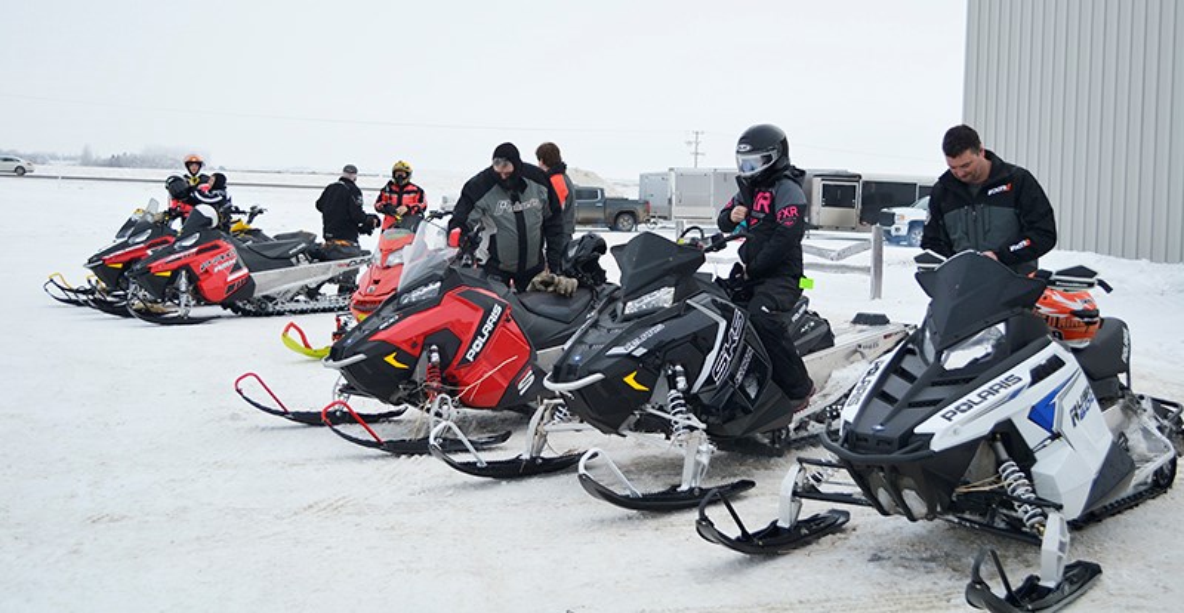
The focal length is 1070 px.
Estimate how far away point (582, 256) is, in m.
6.160
